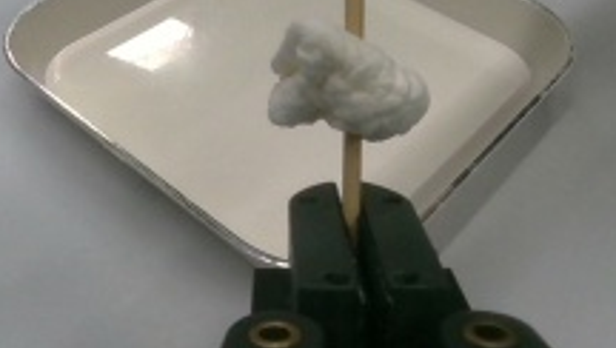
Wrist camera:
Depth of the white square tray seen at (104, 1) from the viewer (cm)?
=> 22.6cm
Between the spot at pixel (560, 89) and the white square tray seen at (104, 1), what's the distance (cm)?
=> 16.8cm
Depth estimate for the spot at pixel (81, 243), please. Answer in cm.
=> 16.7cm
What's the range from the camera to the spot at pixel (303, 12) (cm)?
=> 24.4cm
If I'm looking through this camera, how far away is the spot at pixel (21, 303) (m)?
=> 0.153m
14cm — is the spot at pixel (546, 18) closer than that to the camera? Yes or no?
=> no
